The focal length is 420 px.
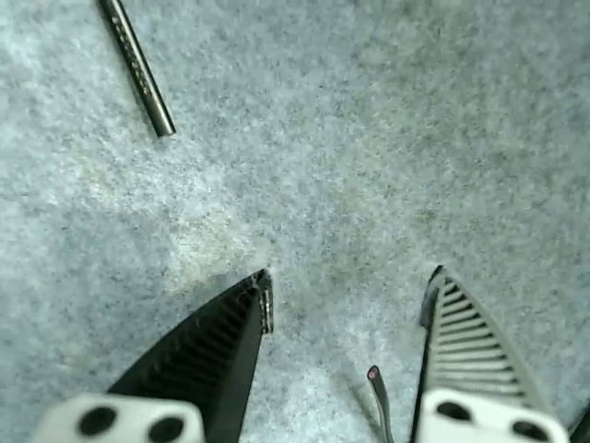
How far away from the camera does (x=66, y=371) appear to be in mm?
151

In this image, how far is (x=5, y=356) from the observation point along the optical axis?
14.6 cm

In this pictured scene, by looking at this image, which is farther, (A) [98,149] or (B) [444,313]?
(A) [98,149]

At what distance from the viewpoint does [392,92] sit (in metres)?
0.127

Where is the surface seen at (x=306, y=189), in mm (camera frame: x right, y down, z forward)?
(4, -10, 136)

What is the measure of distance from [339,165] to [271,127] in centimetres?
2.5

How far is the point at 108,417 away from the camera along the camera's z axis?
0.237ft

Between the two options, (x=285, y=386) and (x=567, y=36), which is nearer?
(x=567, y=36)

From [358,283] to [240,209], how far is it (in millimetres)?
52

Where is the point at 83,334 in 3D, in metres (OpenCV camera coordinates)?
(-0.074, 0.039, 0.146)

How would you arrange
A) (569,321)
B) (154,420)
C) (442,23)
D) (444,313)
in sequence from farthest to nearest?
(569,321) → (442,23) → (444,313) → (154,420)

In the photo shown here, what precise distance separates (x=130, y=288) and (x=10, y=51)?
3.06 inches

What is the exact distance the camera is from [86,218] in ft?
0.430

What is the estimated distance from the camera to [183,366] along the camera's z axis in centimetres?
8.9

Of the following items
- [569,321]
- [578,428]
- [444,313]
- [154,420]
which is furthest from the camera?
[578,428]

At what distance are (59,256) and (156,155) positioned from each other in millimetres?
47

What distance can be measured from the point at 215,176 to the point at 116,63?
0.041 meters

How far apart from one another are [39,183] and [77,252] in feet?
0.080

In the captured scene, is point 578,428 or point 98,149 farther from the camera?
point 578,428

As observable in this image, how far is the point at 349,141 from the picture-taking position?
0.431ft

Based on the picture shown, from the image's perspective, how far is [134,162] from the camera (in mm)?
127

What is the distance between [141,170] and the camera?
128mm

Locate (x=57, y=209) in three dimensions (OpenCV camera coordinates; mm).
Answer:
(-73, -4, 129)
